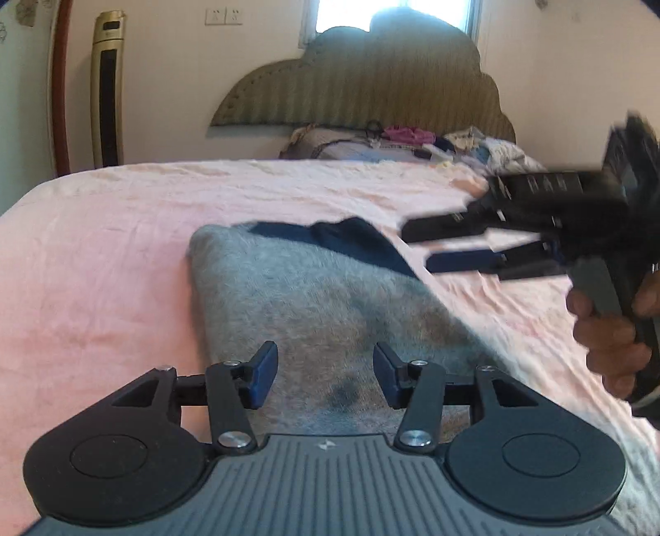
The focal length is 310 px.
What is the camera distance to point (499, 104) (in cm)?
162.4

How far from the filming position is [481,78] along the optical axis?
146.9cm

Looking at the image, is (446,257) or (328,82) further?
(328,82)

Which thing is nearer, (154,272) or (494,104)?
(154,272)

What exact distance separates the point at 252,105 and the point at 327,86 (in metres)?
0.361

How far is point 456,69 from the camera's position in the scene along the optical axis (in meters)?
1.389

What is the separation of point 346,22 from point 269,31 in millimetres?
402

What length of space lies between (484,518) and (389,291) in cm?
21.1

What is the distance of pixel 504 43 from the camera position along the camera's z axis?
1.377 meters

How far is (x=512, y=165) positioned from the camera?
117.1 cm

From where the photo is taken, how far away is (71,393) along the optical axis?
0.157 meters

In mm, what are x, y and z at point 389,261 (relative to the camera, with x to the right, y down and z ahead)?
(63, -15, 292)

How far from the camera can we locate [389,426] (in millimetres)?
159

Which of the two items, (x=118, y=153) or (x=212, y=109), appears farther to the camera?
(x=212, y=109)

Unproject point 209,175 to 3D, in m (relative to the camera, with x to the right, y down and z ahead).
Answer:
(-0.214, -0.191, 0.539)

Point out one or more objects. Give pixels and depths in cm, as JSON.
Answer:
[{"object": "pink bed sheet", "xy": [103, 256], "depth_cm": 29.1}]

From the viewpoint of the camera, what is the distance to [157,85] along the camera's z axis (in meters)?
0.994

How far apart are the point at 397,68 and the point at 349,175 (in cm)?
113.3
